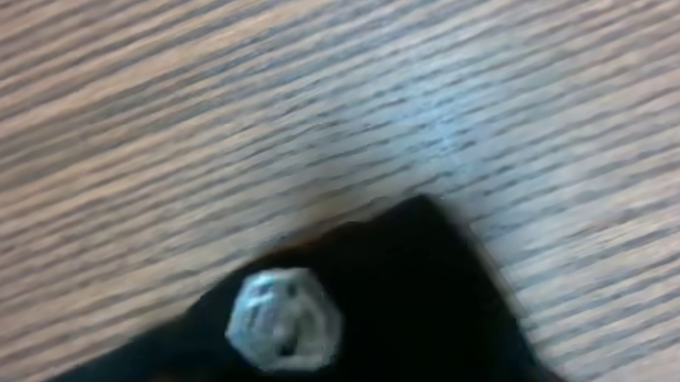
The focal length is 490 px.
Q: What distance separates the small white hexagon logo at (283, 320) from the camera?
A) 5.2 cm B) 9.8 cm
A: B)
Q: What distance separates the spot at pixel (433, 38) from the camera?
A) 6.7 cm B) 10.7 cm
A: B)
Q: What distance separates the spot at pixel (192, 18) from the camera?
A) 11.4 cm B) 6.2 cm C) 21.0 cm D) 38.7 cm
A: A)
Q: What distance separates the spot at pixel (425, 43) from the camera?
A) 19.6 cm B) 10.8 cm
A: B)
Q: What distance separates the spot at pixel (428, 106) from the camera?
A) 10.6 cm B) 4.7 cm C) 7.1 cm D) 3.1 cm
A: A)
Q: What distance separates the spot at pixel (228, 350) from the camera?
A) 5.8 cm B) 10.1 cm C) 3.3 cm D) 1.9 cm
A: B)
